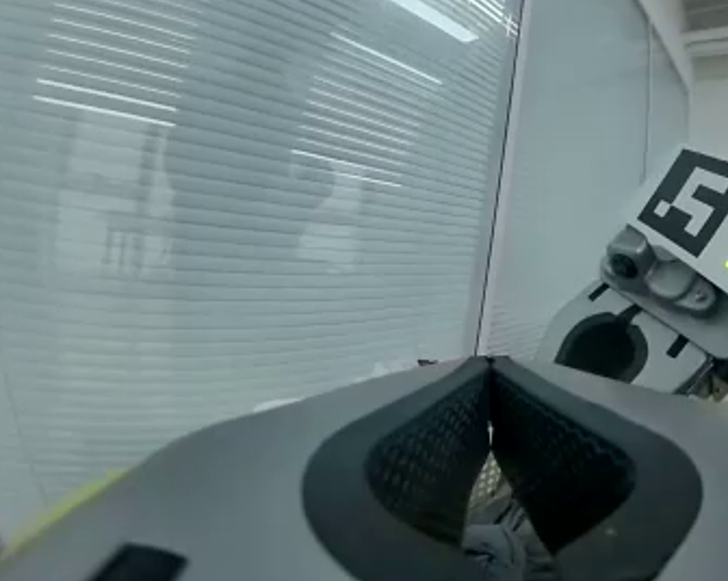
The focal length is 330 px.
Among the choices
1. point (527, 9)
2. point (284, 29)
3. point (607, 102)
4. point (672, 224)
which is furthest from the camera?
point (607, 102)

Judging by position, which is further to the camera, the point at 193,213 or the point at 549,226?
the point at 549,226

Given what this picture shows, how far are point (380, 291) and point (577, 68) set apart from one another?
916mm

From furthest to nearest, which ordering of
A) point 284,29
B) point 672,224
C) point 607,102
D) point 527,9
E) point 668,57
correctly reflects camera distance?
point 668,57
point 607,102
point 527,9
point 284,29
point 672,224

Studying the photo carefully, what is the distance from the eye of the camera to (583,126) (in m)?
0.783

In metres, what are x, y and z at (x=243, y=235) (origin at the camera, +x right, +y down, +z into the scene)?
(-0.188, -0.078, 0.527)

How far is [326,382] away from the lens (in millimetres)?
659

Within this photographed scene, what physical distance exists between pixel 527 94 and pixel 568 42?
0.317 m

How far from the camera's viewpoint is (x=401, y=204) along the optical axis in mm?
618

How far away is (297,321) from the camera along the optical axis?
1.980ft

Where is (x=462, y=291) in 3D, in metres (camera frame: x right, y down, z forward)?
(0.221, 0.008, 0.742)

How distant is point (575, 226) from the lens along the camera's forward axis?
2.873 feet

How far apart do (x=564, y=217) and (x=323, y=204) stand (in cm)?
72.2

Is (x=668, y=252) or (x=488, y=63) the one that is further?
(x=488, y=63)

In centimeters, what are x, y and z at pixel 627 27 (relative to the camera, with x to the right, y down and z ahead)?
(105.9, -110.8, 77.4)

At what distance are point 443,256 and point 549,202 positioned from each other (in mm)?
391

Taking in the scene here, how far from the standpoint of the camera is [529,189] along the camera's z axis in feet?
2.427

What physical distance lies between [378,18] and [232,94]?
29.4cm

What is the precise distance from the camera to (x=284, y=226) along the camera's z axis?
54.7cm

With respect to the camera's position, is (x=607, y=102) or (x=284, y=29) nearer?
(x=284, y=29)

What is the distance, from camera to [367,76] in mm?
513

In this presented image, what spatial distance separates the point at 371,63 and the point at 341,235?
12.34 inches

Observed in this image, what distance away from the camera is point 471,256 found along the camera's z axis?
2.382 ft
